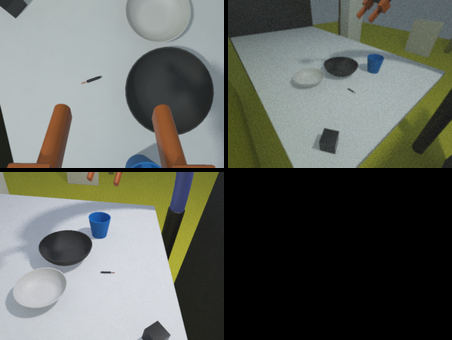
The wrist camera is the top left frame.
Along the viewing direction, how far away is the bowl at pixel column 170, row 87? Answer in a sentence.
The z-distance from the camera to the bowl at pixel column 170, row 87 is 43.1 centimetres.
How far back from the lens is the cube at pixel column 13, row 6? Answer in a sentence.
From where the picture was taken, the cube at pixel column 13, row 6 is about 41.0 centimetres away.
Say how far the spot at pixel column 195, row 30 is from the plug at pixel column 92, row 79. Answer in a sentence.
Going straight from the spot at pixel column 195, row 30 to the plug at pixel column 92, row 79 covers 28.1 centimetres.
